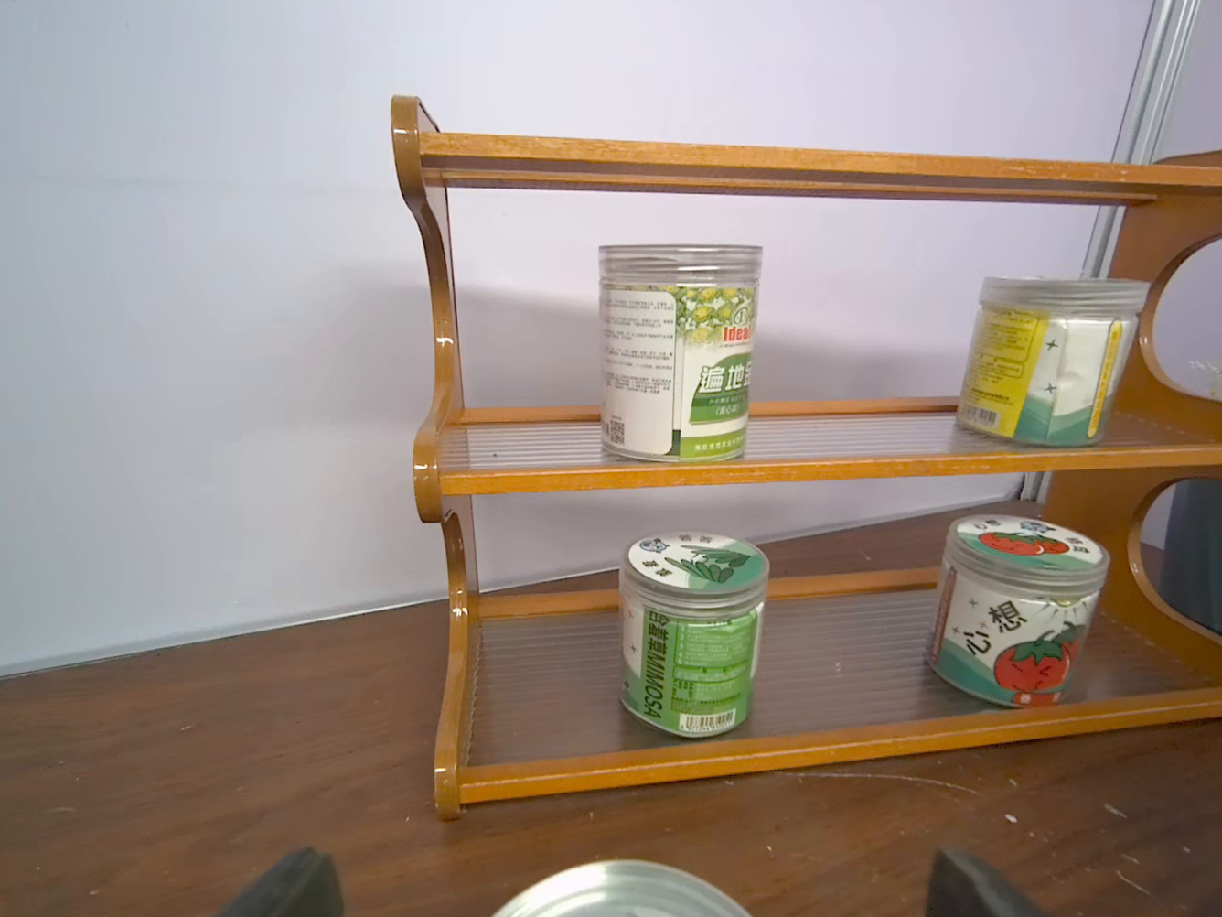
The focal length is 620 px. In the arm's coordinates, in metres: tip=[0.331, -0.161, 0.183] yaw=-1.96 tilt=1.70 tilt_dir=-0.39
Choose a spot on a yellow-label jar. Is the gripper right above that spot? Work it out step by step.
Yellow-label jar: pixel (1052, 364)
Spot straight below the gripper: below the image
Error right in the image ~ 0.242 m
Error up in the image ~ 0.280 m
Image right, in the arm's axes = (cos(yaw), sin(yaw)) = (cos(-1.96), sin(-1.96)) = (-0.379, -0.925)
Image up, in the arm's axes = (-sin(yaw), cos(yaw)) = (0.925, -0.379)
Move = error right * image right + error up * image up = 0.242 * (-0.379, -0.925) + 0.280 * (0.925, -0.379) = (0.167, -0.330) m
Target = tip + move = (0.331, -0.161) + (0.167, -0.330) = (0.498, -0.491) m
Length of the move = sqrt(0.167**2 + (-0.330)**2) = 0.370 m
Lined up (within 0.02 m)? 0.370 >= 0.02, so no
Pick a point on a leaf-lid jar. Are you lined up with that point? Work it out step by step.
Leaf-lid jar: pixel (696, 641)
Spot straight below the gripper: below the image
Error right in the image ~ 0.039 m
Error up in the image ~ 0.207 m
Image right, in the arm's axes = (cos(yaw), sin(yaw)) = (cos(-1.96), sin(-1.96)) = (-0.379, -0.925)
Image up, in the arm's axes = (-sin(yaw), cos(yaw)) = (0.925, -0.379)
Move = error right * image right + error up * image up = 0.039 * (-0.379, -0.925) + 0.207 * (0.925, -0.379) = (0.177, -0.115) m
Target = tip + move = (0.331, -0.161) + (0.177, -0.115) = (0.508, -0.276) m
Length of the move = sqrt(0.177**2 + (-0.115)**2) = 0.211 m
Lined up (within 0.02 m)? 0.211 >= 0.02, so no
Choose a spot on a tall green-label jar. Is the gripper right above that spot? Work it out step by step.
Tall green-label jar: pixel (680, 352)
Spot straight below the gripper: below the image
Error right in the image ~ 0.029 m
Error up in the image ~ 0.236 m
Image right, in the arm's axes = (cos(yaw), sin(yaw)) = (cos(-1.96), sin(-1.96)) = (-0.379, -0.925)
Image up, in the arm's axes = (-sin(yaw), cos(yaw)) = (0.925, -0.379)
Move = error right * image right + error up * image up = 0.029 * (-0.379, -0.925) + 0.236 * (0.925, -0.379) = (0.207, -0.116) m
Target = tip + move = (0.331, -0.161) + (0.207, -0.116) = (0.538, -0.277) m
Length of the move = sqrt(0.207**2 + (-0.116)**2) = 0.237 m
Lined up (within 0.02 m)? 0.237 >= 0.02, so no
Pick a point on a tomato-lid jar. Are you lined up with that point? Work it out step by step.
Tomato-lid jar: pixel (1020, 620)
Spot straight below the gripper: below the image
Error right in the image ~ 0.225 m
Error up in the image ~ 0.236 m
Image right, in the arm's axes = (cos(yaw), sin(yaw)) = (cos(-1.96), sin(-1.96)) = (-0.379, -0.925)
Image up, in the arm's axes = (-sin(yaw), cos(yaw)) = (0.925, -0.379)
Move = error right * image right + error up * image up = 0.225 * (-0.379, -0.925) + 0.236 * (0.925, -0.379) = (0.133, -0.298) m
Target = tip + move = (0.331, -0.161) + (0.133, -0.298) = (0.464, -0.459) m
Length of the move = sqrt(0.133**2 + (-0.298)**2) = 0.326 m
Lined up (within 0.02 m)? 0.326 >= 0.02, so no
